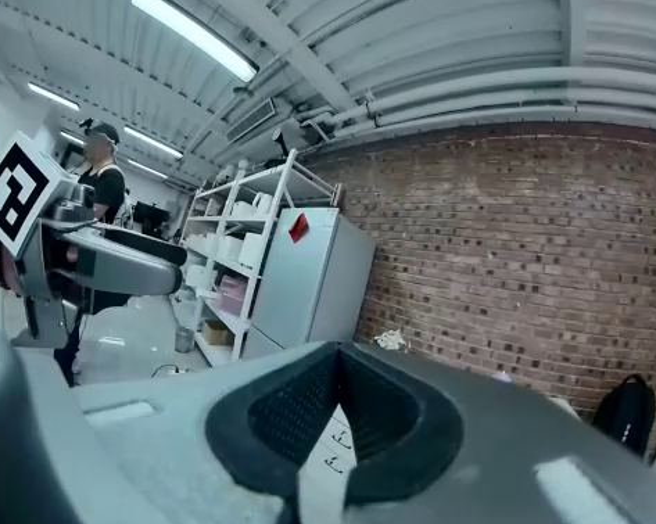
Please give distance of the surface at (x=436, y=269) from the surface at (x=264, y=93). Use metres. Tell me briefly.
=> About 2.6m.
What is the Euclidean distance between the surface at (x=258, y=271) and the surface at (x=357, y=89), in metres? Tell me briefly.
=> Around 1.9m.
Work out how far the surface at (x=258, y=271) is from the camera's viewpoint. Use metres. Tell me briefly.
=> About 1.5m.
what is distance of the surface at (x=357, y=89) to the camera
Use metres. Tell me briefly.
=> 1.7m or so.
